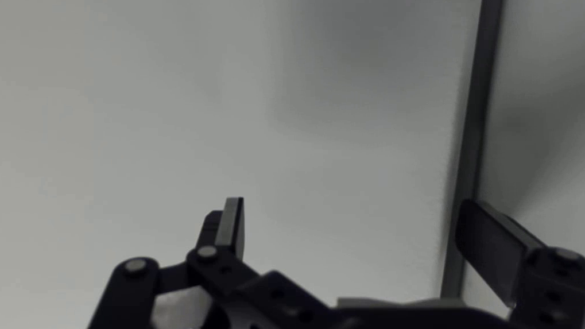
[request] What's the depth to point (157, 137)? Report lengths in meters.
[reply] 0.214 m
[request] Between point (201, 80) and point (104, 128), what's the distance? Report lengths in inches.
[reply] 2.6 in
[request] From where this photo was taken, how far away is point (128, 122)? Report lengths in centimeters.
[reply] 21.5 cm
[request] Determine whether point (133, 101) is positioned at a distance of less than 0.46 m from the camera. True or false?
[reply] True
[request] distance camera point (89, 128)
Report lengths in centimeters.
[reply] 21.9 cm
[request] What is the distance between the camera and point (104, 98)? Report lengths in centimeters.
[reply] 21.4 cm
